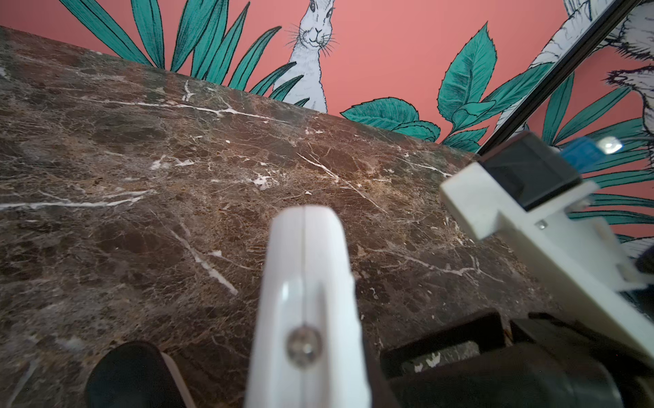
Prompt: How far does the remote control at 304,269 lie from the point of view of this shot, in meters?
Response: 0.071 m.

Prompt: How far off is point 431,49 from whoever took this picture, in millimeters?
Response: 531 mm.

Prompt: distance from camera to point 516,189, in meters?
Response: 0.101 m.

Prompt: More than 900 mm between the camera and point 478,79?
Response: No.

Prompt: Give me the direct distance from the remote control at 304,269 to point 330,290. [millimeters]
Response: 10 mm.

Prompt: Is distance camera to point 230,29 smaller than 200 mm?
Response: No.

